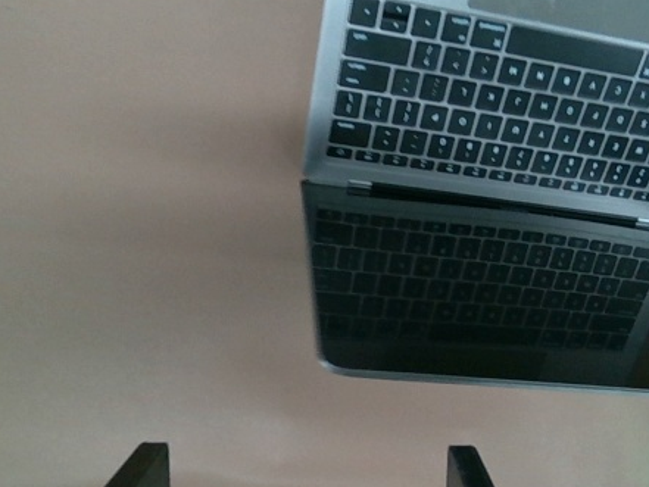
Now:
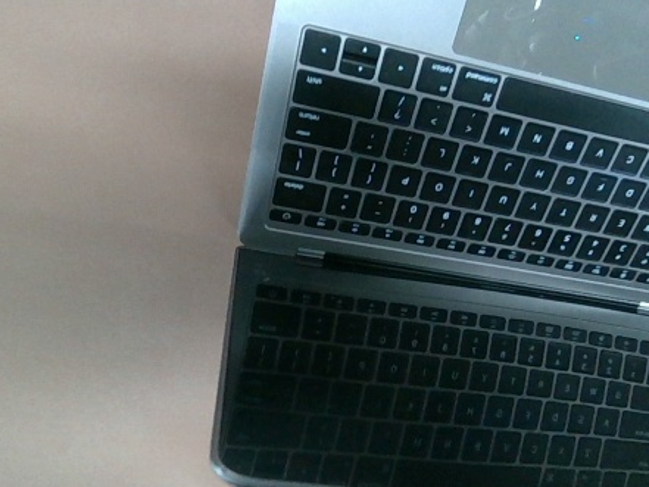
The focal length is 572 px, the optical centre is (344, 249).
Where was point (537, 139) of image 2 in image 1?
[540, 76]
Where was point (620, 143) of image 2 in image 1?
[608, 76]
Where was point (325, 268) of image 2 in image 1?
[372, 196]
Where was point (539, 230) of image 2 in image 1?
[547, 155]
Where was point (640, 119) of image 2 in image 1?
[624, 55]
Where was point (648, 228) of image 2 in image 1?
[638, 150]
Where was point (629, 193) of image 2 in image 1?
[619, 120]
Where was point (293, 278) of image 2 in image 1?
[349, 200]
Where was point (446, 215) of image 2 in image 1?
[470, 146]
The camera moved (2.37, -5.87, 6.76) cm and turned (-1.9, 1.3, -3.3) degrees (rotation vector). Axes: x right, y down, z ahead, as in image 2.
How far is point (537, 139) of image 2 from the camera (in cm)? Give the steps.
Same point in image 1: (540, 76)
Lens distortion: small
With the camera's turn undone = (540, 76) rotated by (1.9, -1.3, 3.3) degrees = (538, 68)
Parallax in y = 68 - 139 = -71 px
Pixels from centre = 68 - 249 = -181 px
Depth = (focal length * move down - pixels from centre * move ahead) / parallax = (572 * (-5.87) - (-181) * 6.76) / (-71) = (-3357.64 - (-1223.56)) / (-71) = -2134.08 / (-71) = 30.1 cm
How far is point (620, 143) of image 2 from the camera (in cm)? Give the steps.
Same point in image 1: (608, 76)
Lens distortion: small
With the camera's turn undone = (608, 76) rotated by (1.9, -1.3, 3.3) degrees = (605, 72)
Parallax in y = 72 - 143 = -71 px
Pixels from centre = 72 - 249 = -177 px
Depth = (focal length * move down - pixels from centre * move ahead) / parallax = (572 * (-5.87) - (-177) * 6.76) / (-71) = (-3357.64 - (-1196.52)) / (-71) = -2161.12 / (-71) = 30.4 cm
